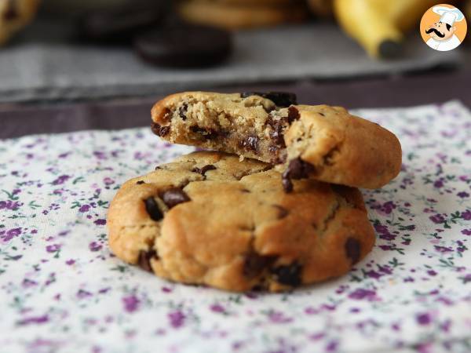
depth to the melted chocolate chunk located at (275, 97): 12.2 inches
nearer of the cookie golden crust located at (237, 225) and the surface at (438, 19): the cookie golden crust located at (237, 225)
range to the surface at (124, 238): 10.8 inches
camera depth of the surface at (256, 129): 11.8 inches
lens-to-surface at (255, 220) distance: 10.6 inches
